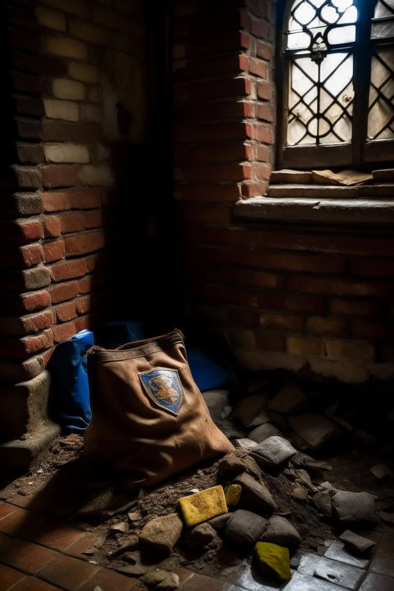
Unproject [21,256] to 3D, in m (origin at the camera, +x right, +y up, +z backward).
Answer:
(-0.72, 0.16, -2.23)

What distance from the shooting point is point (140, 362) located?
2172 millimetres

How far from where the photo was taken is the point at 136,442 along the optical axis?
208cm

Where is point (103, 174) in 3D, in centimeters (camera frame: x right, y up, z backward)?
(-46, 61, -273)

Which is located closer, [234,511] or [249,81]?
[234,511]

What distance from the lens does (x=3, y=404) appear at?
2.34 metres

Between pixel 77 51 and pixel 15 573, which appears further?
pixel 77 51

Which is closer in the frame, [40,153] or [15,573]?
[15,573]

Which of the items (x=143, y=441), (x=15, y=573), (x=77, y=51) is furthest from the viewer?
(x=77, y=51)

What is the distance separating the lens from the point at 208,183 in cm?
281

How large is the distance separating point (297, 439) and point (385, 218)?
104 centimetres

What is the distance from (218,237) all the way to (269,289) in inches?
14.9

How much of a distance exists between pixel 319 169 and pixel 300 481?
1.56 meters

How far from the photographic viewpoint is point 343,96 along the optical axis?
2.72 m

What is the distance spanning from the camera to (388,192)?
8.14ft

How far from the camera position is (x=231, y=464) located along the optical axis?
2.03 m

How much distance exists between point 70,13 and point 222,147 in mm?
913

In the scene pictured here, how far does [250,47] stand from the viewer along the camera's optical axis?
2670 mm

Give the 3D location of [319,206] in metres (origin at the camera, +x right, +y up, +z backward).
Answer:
(0.56, 0.40, -2.49)

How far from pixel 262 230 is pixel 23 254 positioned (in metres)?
1.14

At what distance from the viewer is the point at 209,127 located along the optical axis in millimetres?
2754

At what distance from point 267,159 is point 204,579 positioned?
6.58 feet

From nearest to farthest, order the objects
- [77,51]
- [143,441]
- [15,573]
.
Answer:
[15,573] < [143,441] < [77,51]
